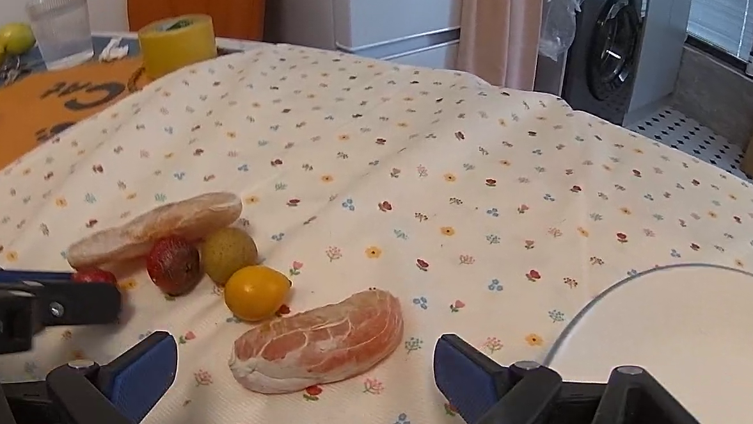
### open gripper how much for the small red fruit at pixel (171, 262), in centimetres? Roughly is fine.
I'd say 3 centimetres.

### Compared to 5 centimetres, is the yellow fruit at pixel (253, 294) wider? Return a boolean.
False

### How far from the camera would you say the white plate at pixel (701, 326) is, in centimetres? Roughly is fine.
Looks like 15 centimetres.

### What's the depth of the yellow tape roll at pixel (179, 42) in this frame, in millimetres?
Close to 438 millimetres.

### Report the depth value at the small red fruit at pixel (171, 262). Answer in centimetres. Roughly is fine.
Maybe 21 centimetres.

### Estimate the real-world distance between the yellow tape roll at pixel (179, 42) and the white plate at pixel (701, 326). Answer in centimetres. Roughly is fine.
47 centimetres or so.

